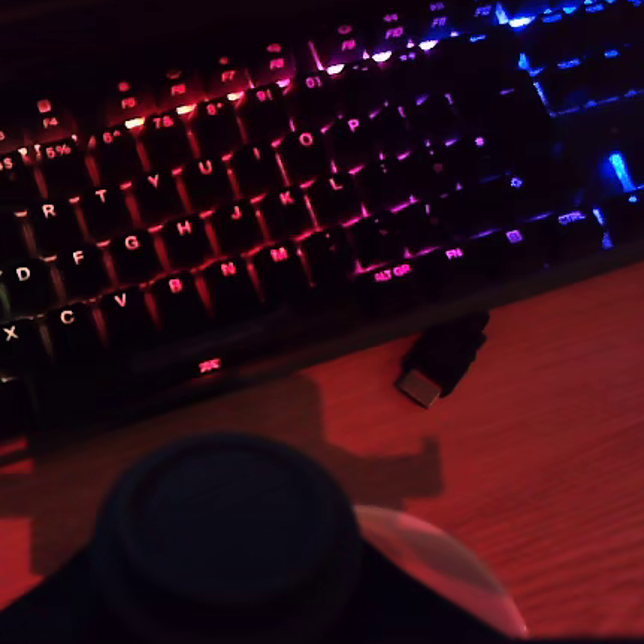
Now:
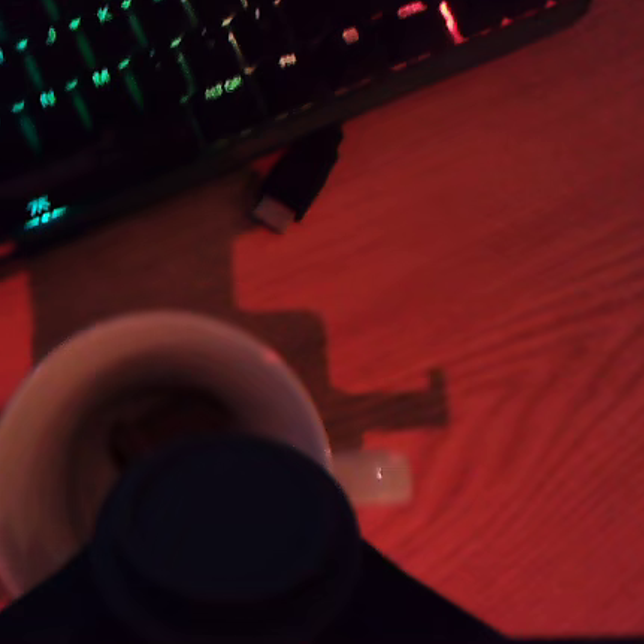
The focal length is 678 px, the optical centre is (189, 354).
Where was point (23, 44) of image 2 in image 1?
[205, 214]
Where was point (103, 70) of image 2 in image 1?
[281, 248]
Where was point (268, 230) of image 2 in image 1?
[413, 404]
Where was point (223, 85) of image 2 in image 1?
[392, 271]
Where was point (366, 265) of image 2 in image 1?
[508, 448]
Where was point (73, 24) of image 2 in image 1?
[254, 202]
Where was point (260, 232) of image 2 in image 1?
[405, 405]
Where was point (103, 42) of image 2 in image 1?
[281, 221]
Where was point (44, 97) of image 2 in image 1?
[224, 266]
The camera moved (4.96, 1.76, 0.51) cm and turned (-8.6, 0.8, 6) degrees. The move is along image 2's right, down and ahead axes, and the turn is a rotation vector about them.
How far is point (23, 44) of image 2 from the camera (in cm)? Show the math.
In image 1: (205, 214)
Lens distortion: small
With the camera's turn undone = (205, 214) rotated by (8.6, -0.8, -6) degrees = (175, 103)
Disparity in x = 175 - 23 = 152 px
Pixels from centre = 175 - 189 = -14 px
Depth = (focal length * move right - pixels from centre * move ahead) / disparity = (678 * 4.96 - (-14) * 0.51) / 152 = (3362.88 - (-7.14)) / 152 = 3370.02 / 152 = 22.2 cm
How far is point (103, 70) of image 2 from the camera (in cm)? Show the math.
In image 1: (281, 248)
Lens distortion: small
With the camera's turn undone = (281, 248) rotated by (8.6, -0.8, -6) degrees = (257, 132)
Disparity in x = 257 - 103 = 154 px
Pixels from centre = 257 - 189 = 68 px
Depth = (focal length * move right - pixels from centre * move ahead) / disparity = (678 * 4.96 - 68 * 0.51) / 154 = (3362.88 - 34.68) / 154 = 3328.2 / 154 = 21.6 cm
